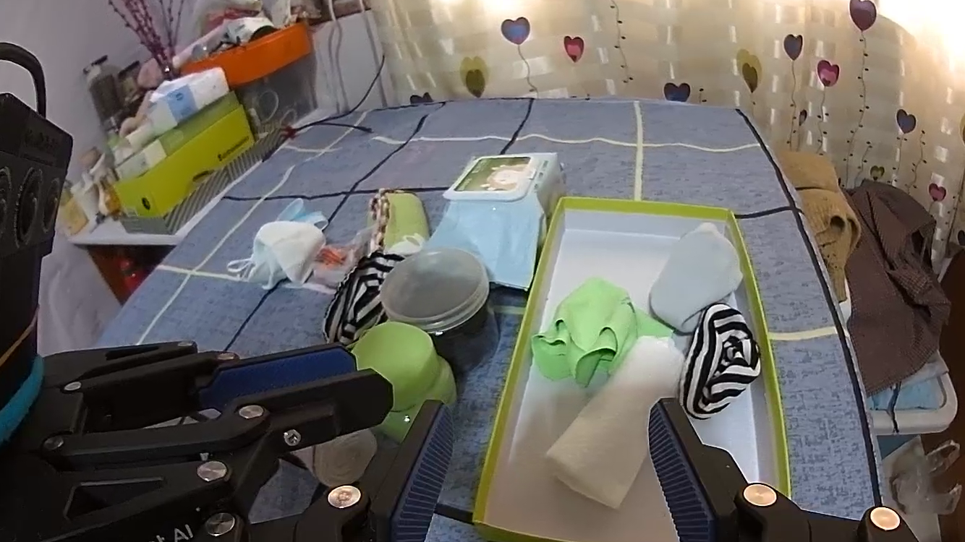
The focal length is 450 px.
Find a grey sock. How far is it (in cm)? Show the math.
Location: (694, 265)
Edges: (667, 259), (728, 299)
Size in pixels = sqrt((728 - 667)^2 + (299 - 259)^2) = 73 px
Actual size: about 5.1 cm
Distance from the camera = focal length * actual size / size in pixels = 450 * 5.1 / 73 = 31.4 cm
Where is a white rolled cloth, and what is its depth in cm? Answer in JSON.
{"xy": [613, 431], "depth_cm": 22.7}
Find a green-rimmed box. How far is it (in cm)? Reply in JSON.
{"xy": [511, 381], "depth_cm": 25.5}
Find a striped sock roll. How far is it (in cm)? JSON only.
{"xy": [719, 359], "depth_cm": 24.2}
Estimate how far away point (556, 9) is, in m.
0.629
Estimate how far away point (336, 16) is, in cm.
71.7
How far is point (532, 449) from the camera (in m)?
0.247
